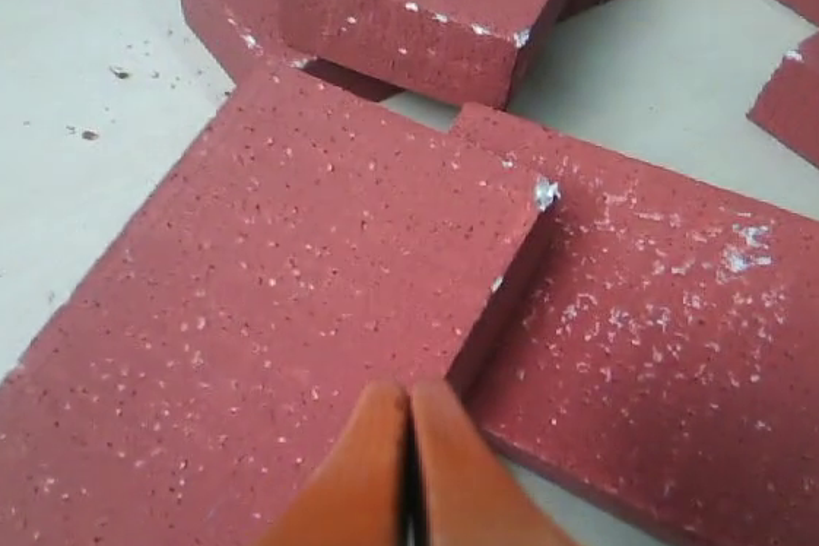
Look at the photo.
Fingertips to the large brick at column 813, row 104: how far? Give it in cm. -> 35.0 centimetres
